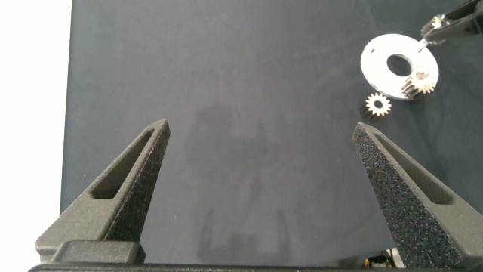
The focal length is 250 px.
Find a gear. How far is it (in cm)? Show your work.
Pixel: (376, 108)
Endpoints: (363, 105), (390, 105)
Span in pixels = 390 - 363 = 27 px
Physical span ≈ 4.5 cm
Depth = focal length · physical span / span in pixels = 250 · 4.5 / 27 = 41.7 cm
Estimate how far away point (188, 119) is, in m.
0.420
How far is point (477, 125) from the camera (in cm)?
42.3
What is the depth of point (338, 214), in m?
0.373
